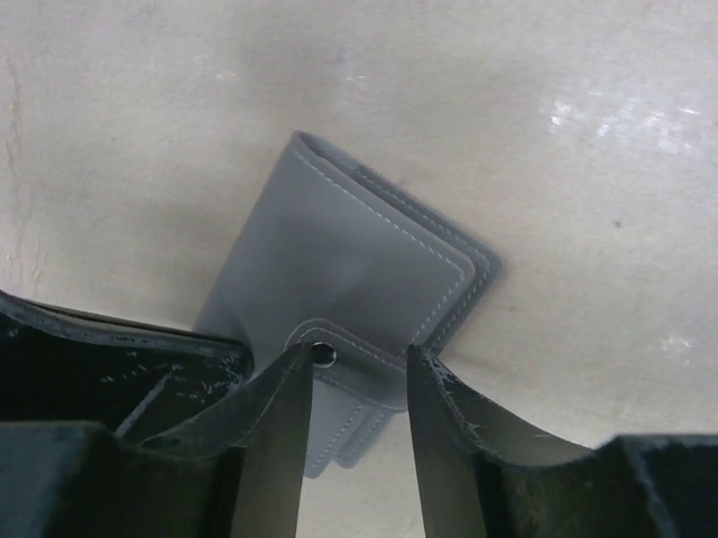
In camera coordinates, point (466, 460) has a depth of 2.6 inches.
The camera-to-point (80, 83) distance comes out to 7.2 inches.
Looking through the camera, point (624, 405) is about 6.4 inches away.
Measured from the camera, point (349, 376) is 6.8 inches away.
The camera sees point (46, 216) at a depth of 8.0 inches.
